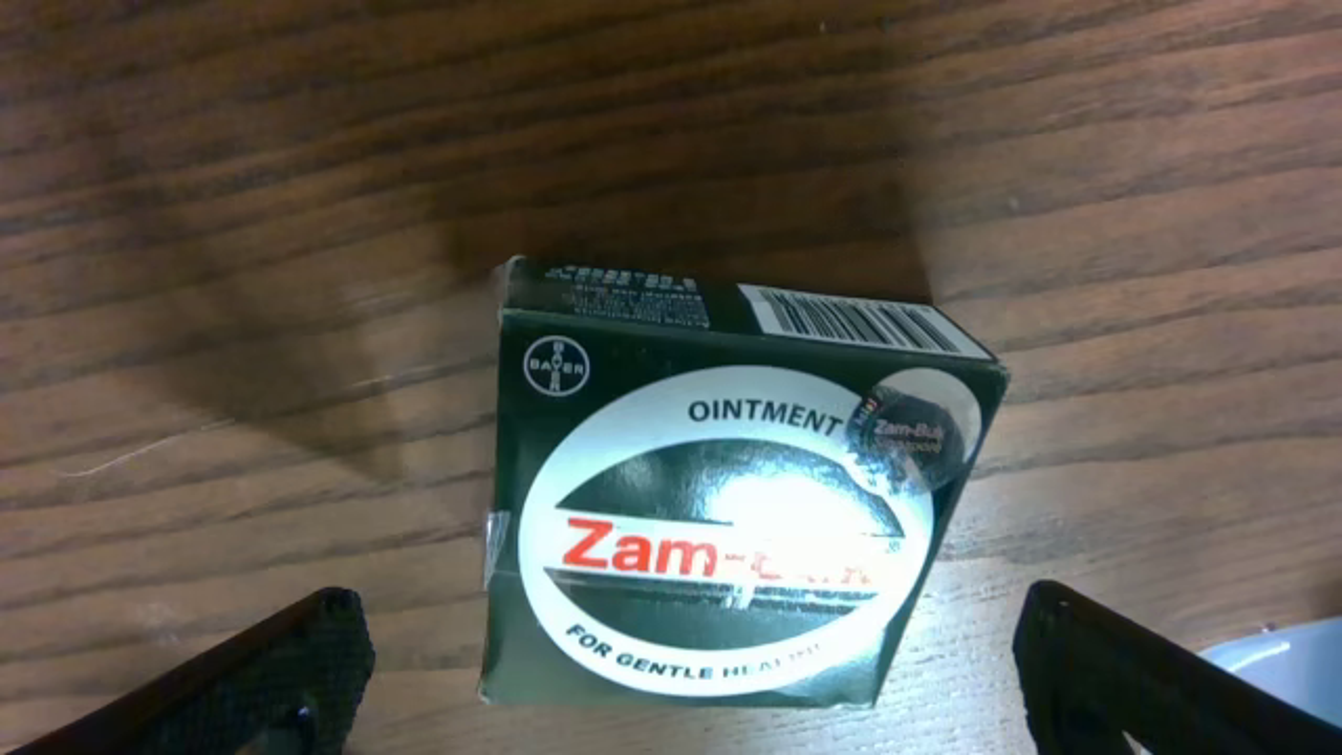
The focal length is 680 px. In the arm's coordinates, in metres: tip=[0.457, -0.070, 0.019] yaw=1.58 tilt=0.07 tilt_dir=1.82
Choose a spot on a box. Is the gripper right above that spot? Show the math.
Box: pixel (743, 422)
Spot straight below the gripper: (669, 619)
Gap right in the picture ≈ 0.009 m
Gap up in the picture ≈ 0.032 m
Picture right, in the arm's axes = (cos(yaw), sin(yaw)) = (cos(1.58), sin(1.58)) = (-0.009, 1.000)
Picture up, in the arm's axes = (-sin(yaw), cos(yaw)) = (-1.000, -0.009)
Move = gap right * picture right + gap up * picture up = 0.009 * (-0.009, 1.000) + 0.032 * (-1.000, -0.009) = (-0.032, 0.009) m
Target = tip + move = (0.457, -0.070) + (-0.032, 0.009) = (0.425, -0.061) m
Distance to move = sqrt((-0.032)^2 + 0.009^2) = 0.033 m
Lined up (within 0.02 m)? 0.033 >= 0.02, so no
